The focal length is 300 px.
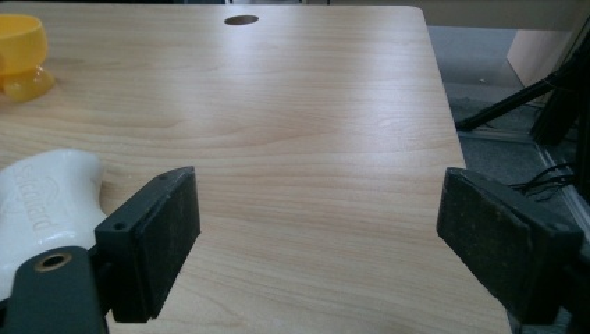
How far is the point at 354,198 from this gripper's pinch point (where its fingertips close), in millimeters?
61

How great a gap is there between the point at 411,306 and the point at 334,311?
1.22 inches

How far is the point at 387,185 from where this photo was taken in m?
0.173

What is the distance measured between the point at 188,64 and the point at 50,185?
0.213 metres

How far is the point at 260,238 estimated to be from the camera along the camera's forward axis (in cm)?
15.0

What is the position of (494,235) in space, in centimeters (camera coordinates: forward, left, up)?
(7.3, -4.9, -1.7)

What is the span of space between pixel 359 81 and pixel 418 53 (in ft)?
0.295

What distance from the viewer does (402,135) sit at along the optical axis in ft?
0.682

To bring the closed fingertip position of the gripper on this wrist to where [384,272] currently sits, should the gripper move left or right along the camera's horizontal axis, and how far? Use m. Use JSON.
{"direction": "right", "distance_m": 0.031}

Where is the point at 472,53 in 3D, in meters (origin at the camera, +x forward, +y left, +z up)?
(1.499, -0.888, 0.565)

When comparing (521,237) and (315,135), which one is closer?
(521,237)

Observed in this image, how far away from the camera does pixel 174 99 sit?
263 mm

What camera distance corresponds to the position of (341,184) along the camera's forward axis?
6.92 inches

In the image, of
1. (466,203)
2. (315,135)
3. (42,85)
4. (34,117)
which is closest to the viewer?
(466,203)

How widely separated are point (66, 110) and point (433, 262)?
0.301 meters

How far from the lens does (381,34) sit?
357mm

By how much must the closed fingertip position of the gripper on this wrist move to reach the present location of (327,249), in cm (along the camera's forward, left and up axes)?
(3.1, -0.7, -3.3)

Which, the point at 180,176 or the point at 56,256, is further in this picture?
the point at 180,176

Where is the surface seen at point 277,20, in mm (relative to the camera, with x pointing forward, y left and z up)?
(421, 24, 205)

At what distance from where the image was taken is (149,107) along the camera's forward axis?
0.254m

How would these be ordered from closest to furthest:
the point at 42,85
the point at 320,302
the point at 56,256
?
the point at 56,256 → the point at 320,302 → the point at 42,85

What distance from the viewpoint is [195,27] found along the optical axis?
42.1 cm

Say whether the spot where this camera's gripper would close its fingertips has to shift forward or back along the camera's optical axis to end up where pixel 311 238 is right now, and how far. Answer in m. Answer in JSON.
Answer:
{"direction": "forward", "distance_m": 0.037}

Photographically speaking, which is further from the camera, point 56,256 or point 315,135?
point 315,135

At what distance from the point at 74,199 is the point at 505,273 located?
0.541 ft

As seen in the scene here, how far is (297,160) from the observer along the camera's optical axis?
0.193 metres
